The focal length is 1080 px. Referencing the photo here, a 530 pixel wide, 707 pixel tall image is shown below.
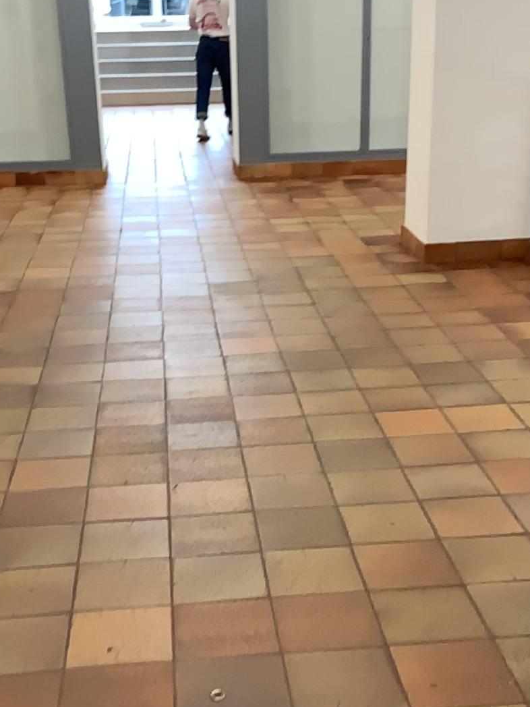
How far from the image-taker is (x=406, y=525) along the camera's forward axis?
10.2ft

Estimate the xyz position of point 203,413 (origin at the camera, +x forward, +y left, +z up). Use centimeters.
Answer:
(395, 22, -22)

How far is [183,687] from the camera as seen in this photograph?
238cm

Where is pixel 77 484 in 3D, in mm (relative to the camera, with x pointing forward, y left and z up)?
(3391, 592, -415)

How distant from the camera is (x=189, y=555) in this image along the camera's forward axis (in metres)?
2.94

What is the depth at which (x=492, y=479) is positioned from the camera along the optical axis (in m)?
3.37

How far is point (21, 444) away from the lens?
372cm

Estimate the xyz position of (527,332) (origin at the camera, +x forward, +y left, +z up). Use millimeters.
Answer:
(4739, -1157, 89)

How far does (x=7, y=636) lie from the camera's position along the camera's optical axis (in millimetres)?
2579

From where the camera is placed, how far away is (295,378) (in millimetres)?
4284

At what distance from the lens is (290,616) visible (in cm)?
265

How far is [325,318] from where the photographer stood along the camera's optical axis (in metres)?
5.00
